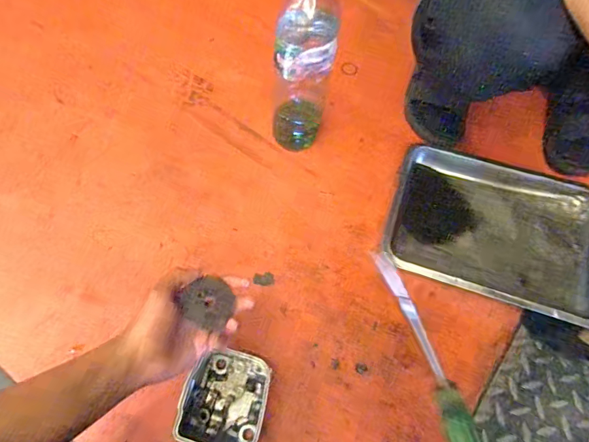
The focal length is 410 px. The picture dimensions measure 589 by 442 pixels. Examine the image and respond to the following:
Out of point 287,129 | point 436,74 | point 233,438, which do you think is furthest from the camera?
point 436,74

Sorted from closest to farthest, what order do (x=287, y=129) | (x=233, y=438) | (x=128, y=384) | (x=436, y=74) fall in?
(x=128, y=384) < (x=233, y=438) < (x=287, y=129) < (x=436, y=74)

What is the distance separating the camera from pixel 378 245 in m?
0.673

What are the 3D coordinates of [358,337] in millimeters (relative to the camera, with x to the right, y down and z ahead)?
(96, 176, 615)

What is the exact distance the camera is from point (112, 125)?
0.729 m

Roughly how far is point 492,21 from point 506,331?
21.67 inches

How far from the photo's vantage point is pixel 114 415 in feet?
1.762

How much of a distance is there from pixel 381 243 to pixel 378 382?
21.2 centimetres

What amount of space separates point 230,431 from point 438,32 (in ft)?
2.504

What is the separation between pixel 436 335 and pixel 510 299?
0.420 feet

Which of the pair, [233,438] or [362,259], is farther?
[362,259]

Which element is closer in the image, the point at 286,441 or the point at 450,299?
the point at 286,441

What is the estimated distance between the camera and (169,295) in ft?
1.416

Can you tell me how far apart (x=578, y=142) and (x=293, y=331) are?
0.681 m

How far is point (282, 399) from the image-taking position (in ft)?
1.909

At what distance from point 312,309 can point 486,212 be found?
363mm

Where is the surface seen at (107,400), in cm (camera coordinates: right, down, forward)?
(-17.3, 16.6, 37.3)

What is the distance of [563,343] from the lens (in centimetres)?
61.9

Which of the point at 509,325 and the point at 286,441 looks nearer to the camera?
the point at 286,441

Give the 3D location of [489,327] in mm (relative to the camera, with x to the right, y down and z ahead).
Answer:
(299, 164, 634)

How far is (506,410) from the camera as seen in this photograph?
1.948ft

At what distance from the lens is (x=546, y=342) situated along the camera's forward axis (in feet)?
2.060

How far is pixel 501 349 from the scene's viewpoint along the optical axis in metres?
0.629
